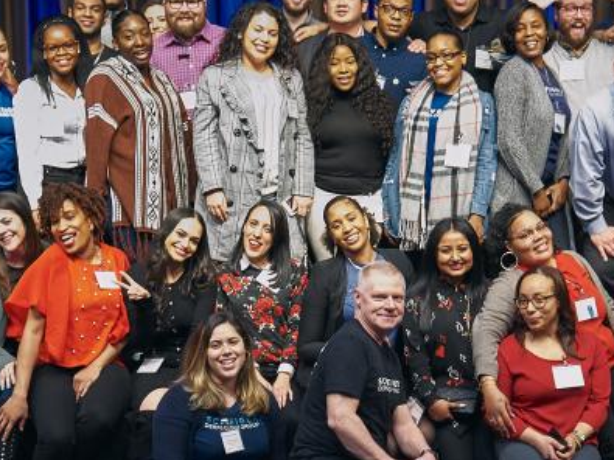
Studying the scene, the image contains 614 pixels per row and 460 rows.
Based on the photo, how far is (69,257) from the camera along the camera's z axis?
390cm

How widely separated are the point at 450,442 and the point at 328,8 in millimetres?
1815

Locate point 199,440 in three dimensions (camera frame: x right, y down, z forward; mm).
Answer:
(-286, 565, 3423)

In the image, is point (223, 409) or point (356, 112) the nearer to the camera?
point (223, 409)

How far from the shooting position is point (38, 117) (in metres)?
4.39

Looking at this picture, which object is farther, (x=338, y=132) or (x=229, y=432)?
(x=338, y=132)

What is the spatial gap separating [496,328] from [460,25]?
156 centimetres

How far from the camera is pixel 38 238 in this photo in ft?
13.3

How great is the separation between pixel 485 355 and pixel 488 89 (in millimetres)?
1315

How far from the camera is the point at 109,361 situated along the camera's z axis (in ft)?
12.8

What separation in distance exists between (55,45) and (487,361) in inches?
73.3

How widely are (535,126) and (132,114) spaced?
136cm

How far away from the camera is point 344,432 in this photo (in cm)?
337

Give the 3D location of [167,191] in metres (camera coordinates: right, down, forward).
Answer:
(-0.48, -0.13, 4.45)

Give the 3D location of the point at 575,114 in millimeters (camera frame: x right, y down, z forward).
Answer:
(926, -399, 4355)

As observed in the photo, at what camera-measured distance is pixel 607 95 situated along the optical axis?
4.21 m

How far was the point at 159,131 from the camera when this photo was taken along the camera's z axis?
4436 mm

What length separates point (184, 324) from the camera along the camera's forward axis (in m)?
4.00

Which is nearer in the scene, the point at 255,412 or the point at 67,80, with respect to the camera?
the point at 255,412

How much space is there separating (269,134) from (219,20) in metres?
2.18

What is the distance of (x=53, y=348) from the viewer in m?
3.82
